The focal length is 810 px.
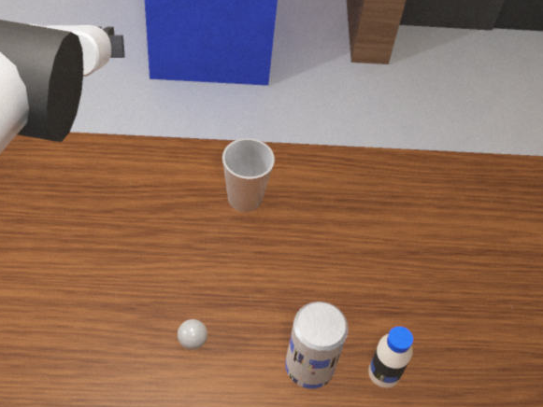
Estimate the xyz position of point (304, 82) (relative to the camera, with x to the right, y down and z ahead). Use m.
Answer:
(0.094, -0.350, 2.335)

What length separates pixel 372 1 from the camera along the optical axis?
2.207m

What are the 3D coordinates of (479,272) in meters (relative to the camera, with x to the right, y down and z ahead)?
(0.303, 0.100, 1.177)

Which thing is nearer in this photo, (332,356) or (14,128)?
(14,128)

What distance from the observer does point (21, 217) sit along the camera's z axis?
3.839 ft

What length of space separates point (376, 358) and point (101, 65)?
502 millimetres

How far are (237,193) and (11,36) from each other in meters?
0.556

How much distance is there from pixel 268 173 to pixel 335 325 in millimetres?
265

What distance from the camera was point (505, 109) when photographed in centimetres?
233.3

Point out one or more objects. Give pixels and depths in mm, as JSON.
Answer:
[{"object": "ball", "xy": [192, 334], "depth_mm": 1041}, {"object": "cup", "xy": [248, 164], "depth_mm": 1200}, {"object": "bottle", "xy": [392, 357], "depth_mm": 998}, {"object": "can", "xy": [316, 344], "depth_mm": 953}]

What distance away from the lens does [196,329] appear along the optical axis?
3.426 feet

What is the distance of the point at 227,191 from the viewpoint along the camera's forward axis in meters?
1.191

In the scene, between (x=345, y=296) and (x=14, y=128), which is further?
(x=345, y=296)

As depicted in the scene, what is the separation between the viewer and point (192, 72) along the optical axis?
7.444 feet

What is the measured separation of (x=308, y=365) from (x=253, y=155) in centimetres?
34.0

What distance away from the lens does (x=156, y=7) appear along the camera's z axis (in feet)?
6.828

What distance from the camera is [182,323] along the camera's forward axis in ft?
3.473

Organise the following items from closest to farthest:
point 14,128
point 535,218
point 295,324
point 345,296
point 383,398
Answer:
point 14,128 < point 295,324 < point 383,398 < point 345,296 < point 535,218
